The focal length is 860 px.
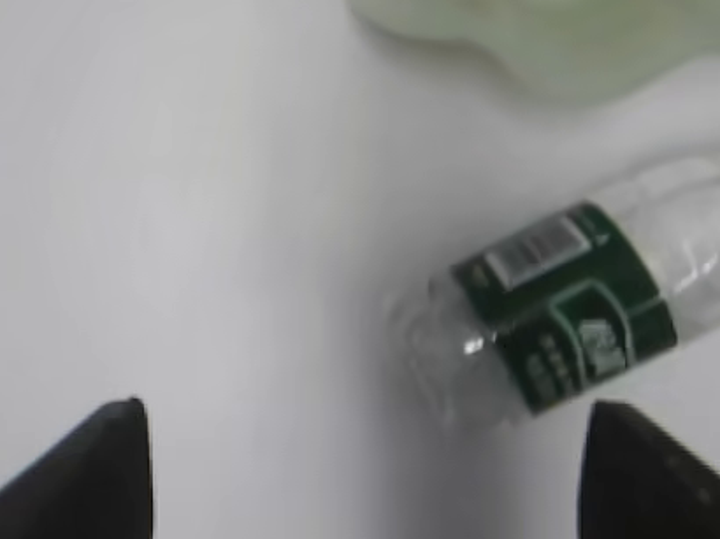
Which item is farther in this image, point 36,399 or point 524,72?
point 36,399

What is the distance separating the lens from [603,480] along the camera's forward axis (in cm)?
11.1

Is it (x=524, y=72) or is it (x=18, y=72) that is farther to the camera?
(x=18, y=72)

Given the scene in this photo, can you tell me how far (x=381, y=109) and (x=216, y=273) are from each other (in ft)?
0.287

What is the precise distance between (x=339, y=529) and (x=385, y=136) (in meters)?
0.152

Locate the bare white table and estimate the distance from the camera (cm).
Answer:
(48, 158), 32.0 cm

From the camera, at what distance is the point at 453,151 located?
32.3 cm

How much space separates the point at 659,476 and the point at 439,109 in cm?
23.9

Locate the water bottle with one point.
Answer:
(626, 299)

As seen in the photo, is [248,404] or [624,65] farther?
[248,404]

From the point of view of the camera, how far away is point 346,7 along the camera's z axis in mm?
317

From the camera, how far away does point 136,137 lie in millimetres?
320

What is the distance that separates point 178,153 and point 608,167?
161mm

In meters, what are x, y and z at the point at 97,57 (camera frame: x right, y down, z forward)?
(-0.097, -0.079, 0.316)

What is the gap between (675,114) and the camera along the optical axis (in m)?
0.324

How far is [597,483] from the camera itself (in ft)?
0.370

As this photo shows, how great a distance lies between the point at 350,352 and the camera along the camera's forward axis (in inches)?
13.04

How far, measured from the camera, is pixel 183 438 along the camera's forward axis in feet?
1.094

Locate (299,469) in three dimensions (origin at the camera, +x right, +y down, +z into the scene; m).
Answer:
(-0.023, 0.077, 0.336)
